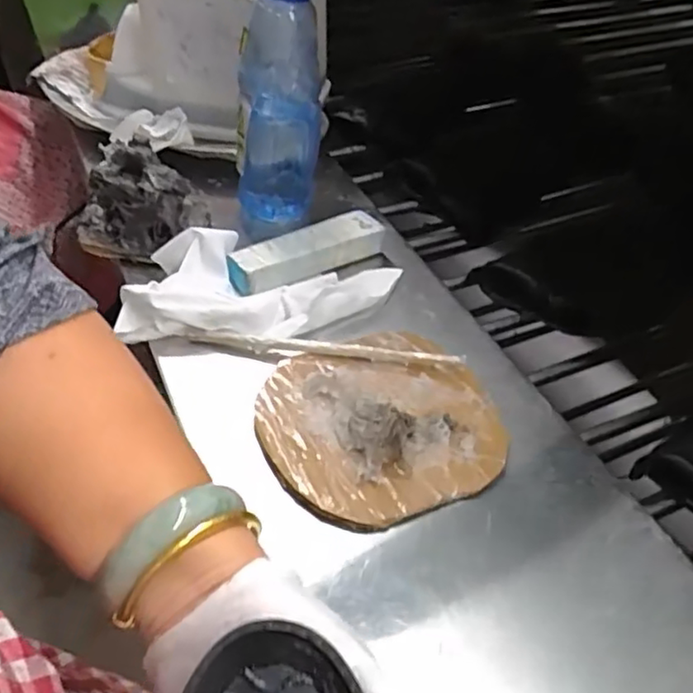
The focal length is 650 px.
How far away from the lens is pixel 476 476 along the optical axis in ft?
1.308

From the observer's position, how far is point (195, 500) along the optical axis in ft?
0.864

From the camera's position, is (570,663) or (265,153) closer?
(570,663)

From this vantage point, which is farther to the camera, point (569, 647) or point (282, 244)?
point (282, 244)

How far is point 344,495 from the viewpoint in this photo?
382 millimetres

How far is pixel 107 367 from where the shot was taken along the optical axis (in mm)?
288

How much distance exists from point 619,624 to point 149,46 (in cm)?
61.9

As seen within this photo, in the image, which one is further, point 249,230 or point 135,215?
point 249,230

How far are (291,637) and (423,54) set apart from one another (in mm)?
1226

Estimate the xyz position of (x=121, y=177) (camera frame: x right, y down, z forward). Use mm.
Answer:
(-183, -137, 525)

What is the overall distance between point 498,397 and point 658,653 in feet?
0.565

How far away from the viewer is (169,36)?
603 mm

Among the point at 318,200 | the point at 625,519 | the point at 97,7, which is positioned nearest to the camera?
the point at 625,519

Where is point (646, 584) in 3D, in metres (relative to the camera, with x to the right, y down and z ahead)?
(0.164, 0.130, 0.363)

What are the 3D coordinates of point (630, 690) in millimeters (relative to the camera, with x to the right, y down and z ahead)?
(144, 175, 336)

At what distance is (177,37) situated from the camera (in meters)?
0.603

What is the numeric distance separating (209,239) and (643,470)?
1.161 feet

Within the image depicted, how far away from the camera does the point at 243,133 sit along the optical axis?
53.5 cm

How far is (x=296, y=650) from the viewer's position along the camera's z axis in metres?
0.207

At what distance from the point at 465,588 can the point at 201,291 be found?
272mm

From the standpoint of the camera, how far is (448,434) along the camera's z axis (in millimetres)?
414

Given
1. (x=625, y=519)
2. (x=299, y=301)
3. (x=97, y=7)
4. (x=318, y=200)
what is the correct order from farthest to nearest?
(x=97, y=7)
(x=318, y=200)
(x=299, y=301)
(x=625, y=519)
